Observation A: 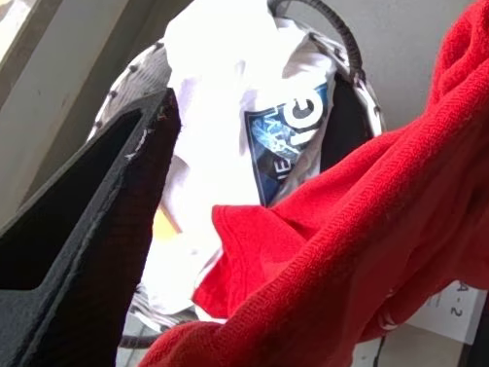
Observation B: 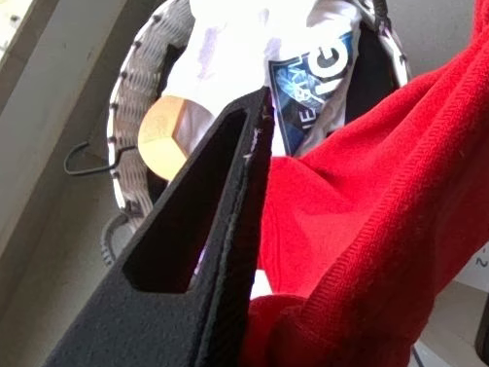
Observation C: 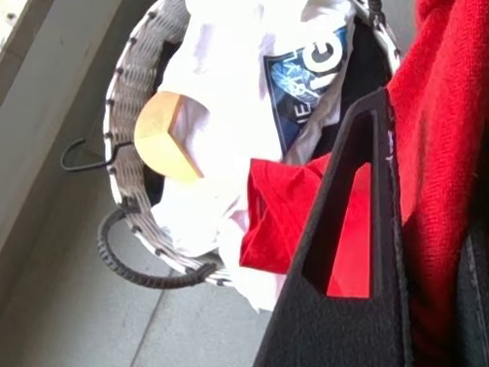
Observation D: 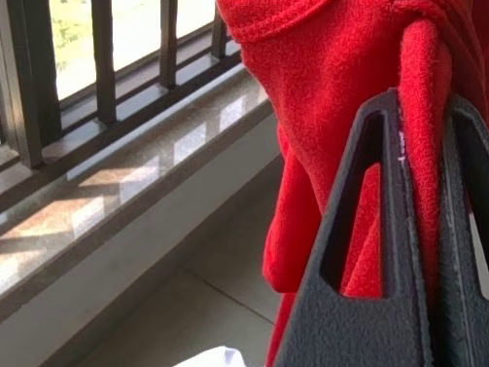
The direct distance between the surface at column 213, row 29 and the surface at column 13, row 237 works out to forty-seven centimetres.
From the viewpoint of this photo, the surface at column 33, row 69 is eighty-two centimetres away.
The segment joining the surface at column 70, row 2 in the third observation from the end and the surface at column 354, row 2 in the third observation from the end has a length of forty-seven centimetres.
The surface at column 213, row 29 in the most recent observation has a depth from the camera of one hundred twelve centimetres.
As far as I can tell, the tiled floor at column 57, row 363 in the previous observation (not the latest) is one hundred fourteen centimetres from the camera.
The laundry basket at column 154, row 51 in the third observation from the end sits eighty-one centimetres from the camera.
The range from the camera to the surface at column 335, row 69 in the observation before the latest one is seventy centimetres.
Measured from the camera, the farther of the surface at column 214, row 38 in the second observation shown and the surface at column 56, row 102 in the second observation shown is the surface at column 56, row 102 in the second observation shown.
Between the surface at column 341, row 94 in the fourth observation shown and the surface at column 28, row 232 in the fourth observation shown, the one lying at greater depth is the surface at column 28, row 232 in the fourth observation shown.
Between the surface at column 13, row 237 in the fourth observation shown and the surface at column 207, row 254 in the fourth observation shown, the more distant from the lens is the surface at column 207, row 254 in the fourth observation shown.
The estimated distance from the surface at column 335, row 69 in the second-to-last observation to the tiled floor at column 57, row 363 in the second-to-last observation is seventy-three centimetres.
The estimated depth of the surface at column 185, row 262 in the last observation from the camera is one hundred twenty-three centimetres.
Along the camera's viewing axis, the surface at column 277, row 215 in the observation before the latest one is sixty-five centimetres out.
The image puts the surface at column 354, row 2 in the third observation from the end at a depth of seventy-one centimetres.
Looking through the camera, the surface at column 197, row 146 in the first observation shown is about seventy-six centimetres away.
